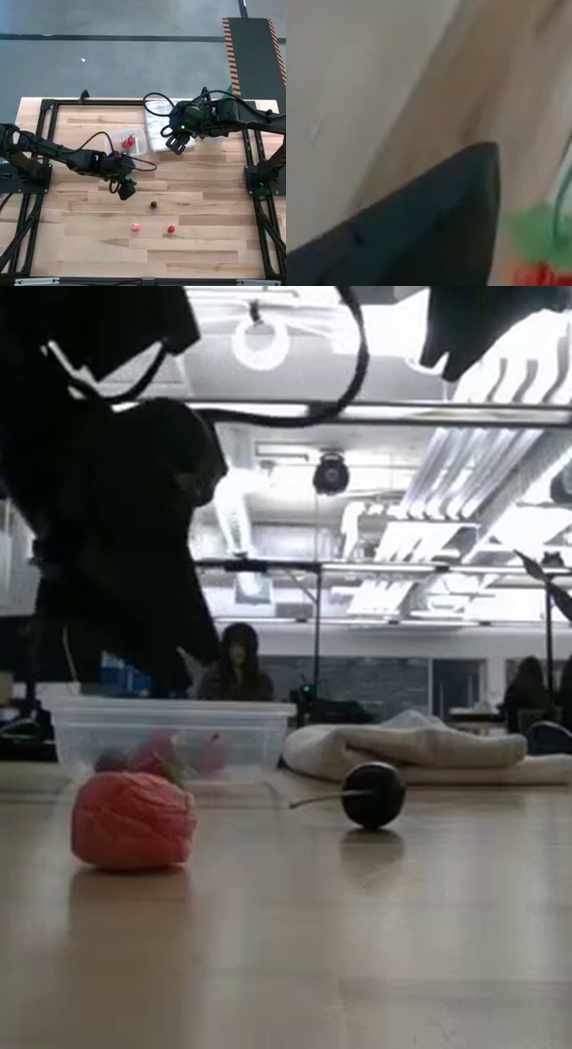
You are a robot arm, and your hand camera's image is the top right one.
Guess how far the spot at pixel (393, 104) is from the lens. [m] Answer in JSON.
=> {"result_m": 0.174}
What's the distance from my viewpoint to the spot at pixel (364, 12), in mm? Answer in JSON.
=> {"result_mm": 178}
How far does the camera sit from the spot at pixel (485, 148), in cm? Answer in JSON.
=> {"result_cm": 10.6}
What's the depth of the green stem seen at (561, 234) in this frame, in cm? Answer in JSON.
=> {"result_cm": 16.4}
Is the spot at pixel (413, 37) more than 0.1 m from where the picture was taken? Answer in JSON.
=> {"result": true}
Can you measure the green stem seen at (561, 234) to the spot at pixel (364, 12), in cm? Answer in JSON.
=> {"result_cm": 7.9}
